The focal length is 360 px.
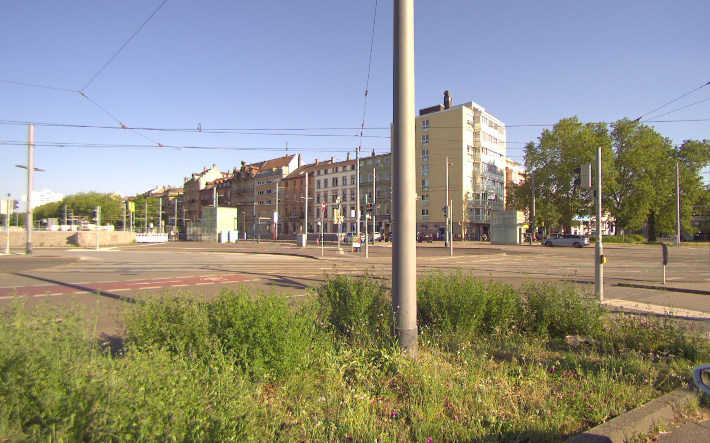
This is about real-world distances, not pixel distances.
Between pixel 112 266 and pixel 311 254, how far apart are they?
32.3 feet

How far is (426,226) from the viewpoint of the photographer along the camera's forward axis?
223ft

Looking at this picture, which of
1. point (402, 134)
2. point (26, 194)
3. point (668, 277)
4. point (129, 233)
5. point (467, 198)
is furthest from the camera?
point (467, 198)

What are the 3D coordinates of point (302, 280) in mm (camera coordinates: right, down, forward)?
(-1635, 1608, 10840)

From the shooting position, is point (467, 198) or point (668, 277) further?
point (467, 198)

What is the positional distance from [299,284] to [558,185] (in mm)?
59005

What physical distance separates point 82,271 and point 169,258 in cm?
570

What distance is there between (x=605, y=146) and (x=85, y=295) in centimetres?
6284

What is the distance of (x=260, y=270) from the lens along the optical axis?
13391 mm

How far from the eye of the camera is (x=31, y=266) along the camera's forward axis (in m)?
14.4

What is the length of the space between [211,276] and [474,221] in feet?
205

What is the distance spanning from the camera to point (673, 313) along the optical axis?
6.72 m

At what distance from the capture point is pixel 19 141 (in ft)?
67.3

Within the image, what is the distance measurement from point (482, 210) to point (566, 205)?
13.7 metres

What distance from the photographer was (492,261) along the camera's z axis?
17.6m

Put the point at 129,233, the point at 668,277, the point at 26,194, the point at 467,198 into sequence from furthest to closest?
1. the point at 467,198
2. the point at 129,233
3. the point at 26,194
4. the point at 668,277

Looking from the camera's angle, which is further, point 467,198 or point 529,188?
point 467,198

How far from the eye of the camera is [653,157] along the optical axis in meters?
56.6

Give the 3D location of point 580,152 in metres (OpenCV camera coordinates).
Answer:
(32.47, -10.02, 53.09)

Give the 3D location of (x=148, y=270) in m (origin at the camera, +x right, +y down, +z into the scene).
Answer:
(-7.67, 1.63, 13.32)

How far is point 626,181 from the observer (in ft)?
216

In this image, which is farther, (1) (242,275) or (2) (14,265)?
(2) (14,265)

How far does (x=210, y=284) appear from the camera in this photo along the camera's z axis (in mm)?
9856
